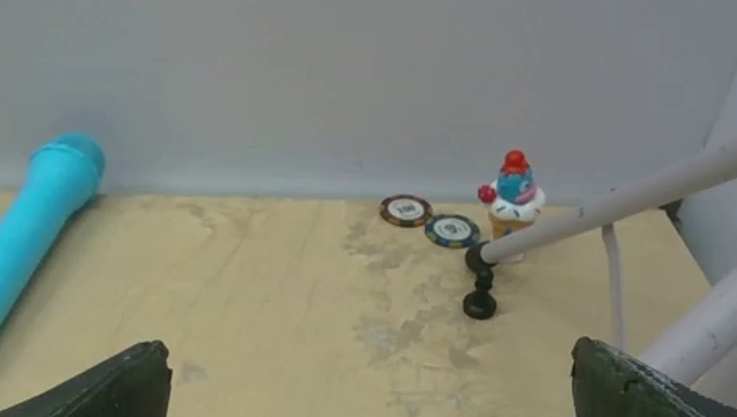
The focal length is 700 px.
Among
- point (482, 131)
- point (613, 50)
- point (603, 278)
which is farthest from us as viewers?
point (482, 131)

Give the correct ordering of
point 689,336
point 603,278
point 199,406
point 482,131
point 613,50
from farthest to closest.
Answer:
point 482,131 > point 613,50 > point 603,278 > point 199,406 > point 689,336

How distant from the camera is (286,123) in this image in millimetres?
535

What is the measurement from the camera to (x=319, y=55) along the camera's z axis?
1.659 feet

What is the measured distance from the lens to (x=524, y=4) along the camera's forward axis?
48.7 centimetres

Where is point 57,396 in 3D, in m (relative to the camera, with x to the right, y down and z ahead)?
(-0.047, 0.029, 0.105)

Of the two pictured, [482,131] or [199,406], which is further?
[482,131]

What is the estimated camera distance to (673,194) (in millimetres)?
268

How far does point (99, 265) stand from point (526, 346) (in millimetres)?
278

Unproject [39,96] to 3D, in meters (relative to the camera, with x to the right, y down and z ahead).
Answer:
(-0.240, -0.081, 0.519)

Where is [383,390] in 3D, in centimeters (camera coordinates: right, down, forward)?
(0.8, 10.1, 38.1)

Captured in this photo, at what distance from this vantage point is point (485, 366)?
40.0 cm

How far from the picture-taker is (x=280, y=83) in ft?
1.696

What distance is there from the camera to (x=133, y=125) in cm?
53.3

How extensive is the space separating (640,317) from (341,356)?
7.60 inches

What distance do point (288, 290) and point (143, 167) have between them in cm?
18.1

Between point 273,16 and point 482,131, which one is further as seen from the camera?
point 482,131

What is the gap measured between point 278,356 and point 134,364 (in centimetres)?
28.1

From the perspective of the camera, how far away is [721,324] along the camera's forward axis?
0.487ft

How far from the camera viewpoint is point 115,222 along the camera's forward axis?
49.9 centimetres

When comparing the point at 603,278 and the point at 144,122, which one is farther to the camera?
the point at 144,122

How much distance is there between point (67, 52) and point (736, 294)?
0.473 meters

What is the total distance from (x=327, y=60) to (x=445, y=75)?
0.085 metres
